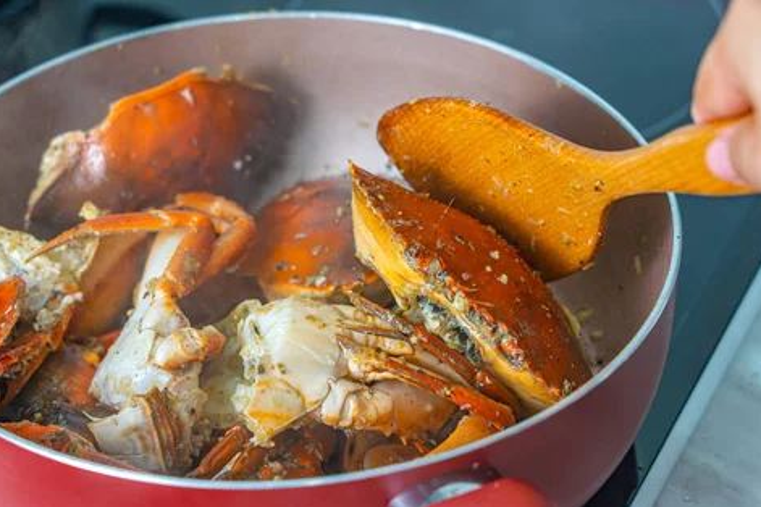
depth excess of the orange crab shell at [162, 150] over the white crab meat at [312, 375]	11.7 cm.
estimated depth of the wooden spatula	54.4 cm.
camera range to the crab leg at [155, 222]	58.7 cm.
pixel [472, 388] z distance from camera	51.7 cm.
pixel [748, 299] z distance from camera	60.6 cm.
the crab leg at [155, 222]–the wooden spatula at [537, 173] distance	14.7 cm.
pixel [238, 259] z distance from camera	61.0 cm.
